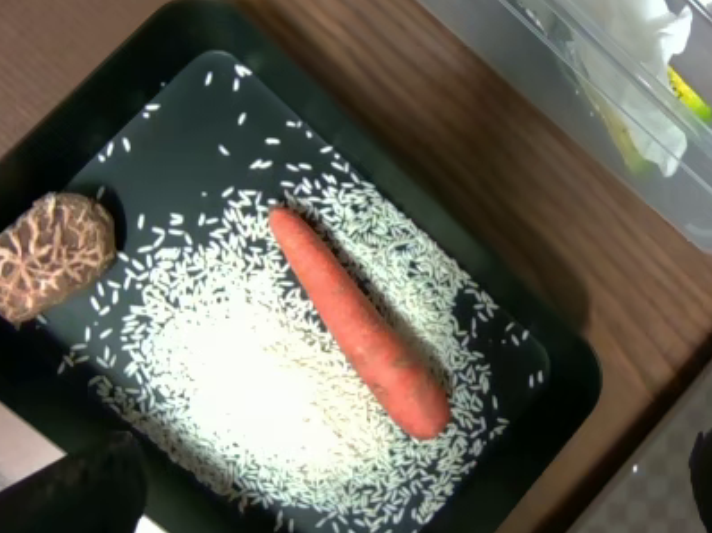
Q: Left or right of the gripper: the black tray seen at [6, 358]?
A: left
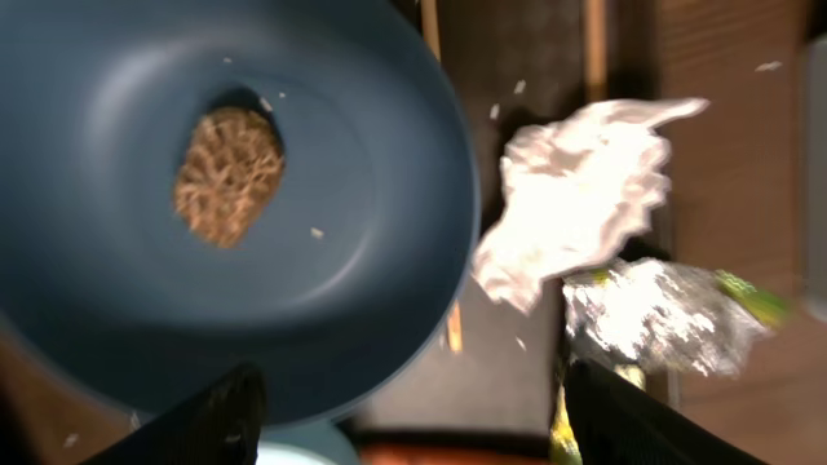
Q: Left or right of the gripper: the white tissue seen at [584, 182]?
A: right
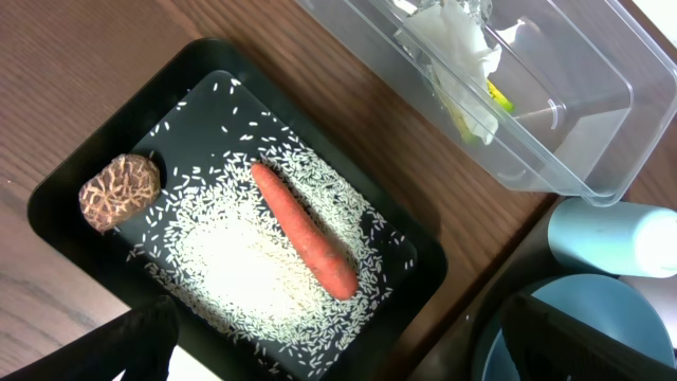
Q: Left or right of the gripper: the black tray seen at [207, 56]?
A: left
